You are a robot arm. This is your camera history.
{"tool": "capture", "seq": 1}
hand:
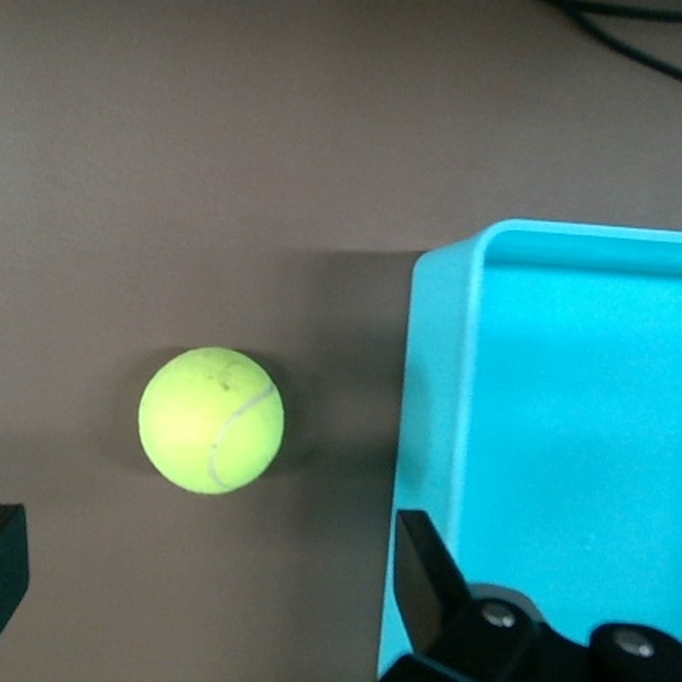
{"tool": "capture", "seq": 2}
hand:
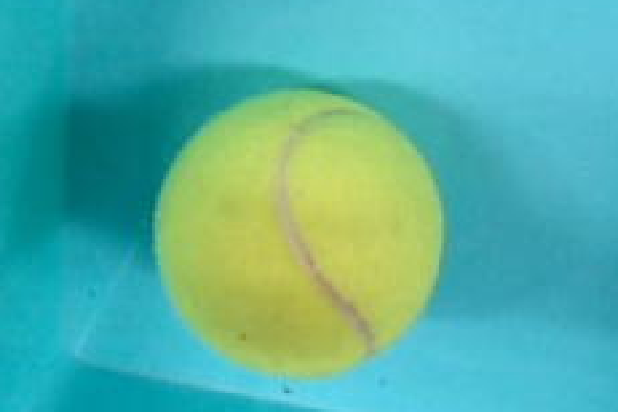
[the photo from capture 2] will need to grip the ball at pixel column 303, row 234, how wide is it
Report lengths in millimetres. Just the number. 60
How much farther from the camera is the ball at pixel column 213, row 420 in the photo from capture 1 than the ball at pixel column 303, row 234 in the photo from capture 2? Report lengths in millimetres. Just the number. 57
